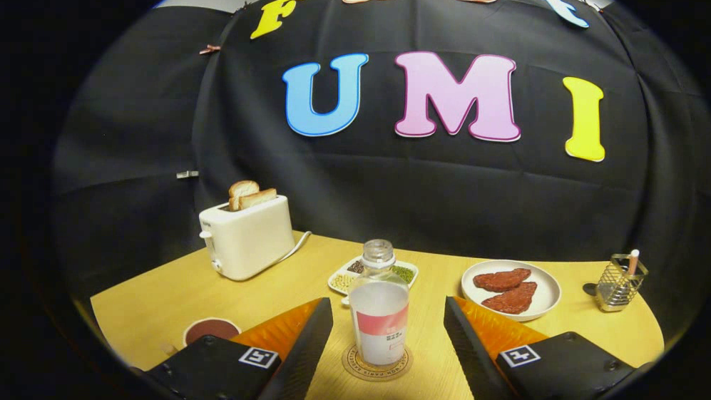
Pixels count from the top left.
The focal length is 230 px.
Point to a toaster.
column 246, row 236
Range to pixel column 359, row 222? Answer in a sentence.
The estimated depth of pixel column 359, row 222 from the camera is 719 mm.
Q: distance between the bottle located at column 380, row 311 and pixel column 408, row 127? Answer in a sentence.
The vector from the bottle located at column 380, row 311 to pixel column 408, row 127 has a length of 557 mm.
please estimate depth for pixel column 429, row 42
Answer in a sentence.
Pixel column 429, row 42 has a depth from the camera of 512 mm.
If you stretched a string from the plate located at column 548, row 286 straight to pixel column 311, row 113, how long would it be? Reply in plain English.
Straight-line distance, the plate located at column 548, row 286 to pixel column 311, row 113: 822 mm.
